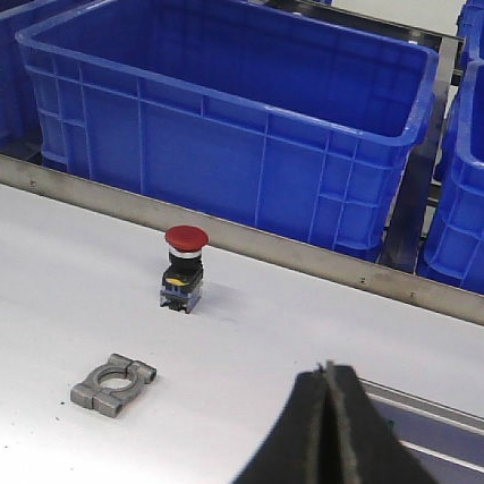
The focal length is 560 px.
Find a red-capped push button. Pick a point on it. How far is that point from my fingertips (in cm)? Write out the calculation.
Where the fingertips would meet: at (330, 412), depth ≈ 11.7 cm
Red-capped push button: at (187, 238), depth ≈ 50.8 cm
Forward = object depth - fingertip depth = 50.8 - 11.7 = 39.1 cm
Right of the fingertips ≈ -12.0 cm
Down from the fingertips ≈ -5.0 cm
Total distance = √(forward² + right² + down²) = √(39.1² + (-12.0)² + (-5.0)²) = 41.2 cm
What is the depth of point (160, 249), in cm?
61.8
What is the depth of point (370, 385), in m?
0.49
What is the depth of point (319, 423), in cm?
9.0
